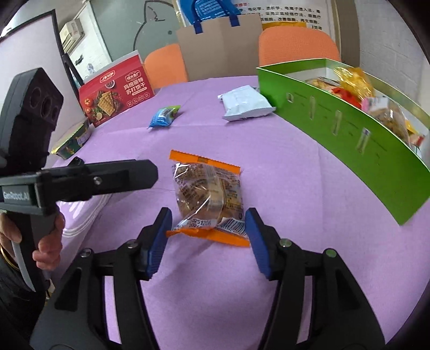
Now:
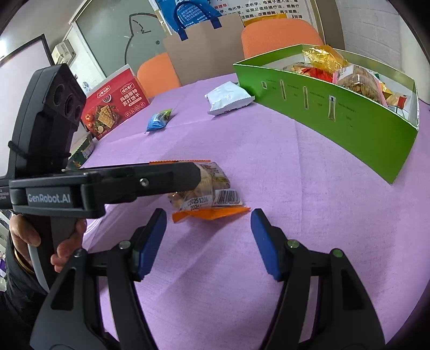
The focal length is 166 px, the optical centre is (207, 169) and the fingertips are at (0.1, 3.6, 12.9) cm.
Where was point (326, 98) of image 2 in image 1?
[359, 129]
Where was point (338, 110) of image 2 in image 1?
[369, 144]
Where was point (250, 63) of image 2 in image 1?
[274, 70]
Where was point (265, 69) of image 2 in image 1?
[291, 80]
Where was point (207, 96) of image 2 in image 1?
[221, 97]
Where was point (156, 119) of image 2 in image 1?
[162, 115]
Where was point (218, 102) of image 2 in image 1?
[236, 108]
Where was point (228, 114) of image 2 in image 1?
[243, 121]
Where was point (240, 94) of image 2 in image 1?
[260, 102]
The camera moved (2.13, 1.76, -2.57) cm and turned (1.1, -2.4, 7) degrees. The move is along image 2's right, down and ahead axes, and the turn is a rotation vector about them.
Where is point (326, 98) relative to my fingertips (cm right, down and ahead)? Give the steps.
Same point in image 1: (359, 129)
Lens distortion: too large to triangulate
Depth ≈ 11.9 cm
Right of the camera ≈ 11.6 cm
Down from the camera ≈ -6.9 cm
From the fingertips = (right, down, depth) − fingertips = (11.6, -6.9, 11.9) − (0.1, 3.6, 12.9) = (11.5, -10.5, -1.0) cm
Would closing now pinch that exact spot? no
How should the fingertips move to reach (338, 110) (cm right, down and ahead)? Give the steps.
Same point in image 1: (369, 144)
Lens distortion: too large to triangulate
Depth ≈ 11.2 cm
Right of the camera ≈ 12.4 cm
Down from the camera ≈ -5.6 cm
From the fingertips = (right, down, depth) − fingertips = (12.4, -5.6, 11.2) − (0.1, 3.6, 12.9) = (12.3, -9.2, -1.7) cm
Would closing now pinch that exact spot? no
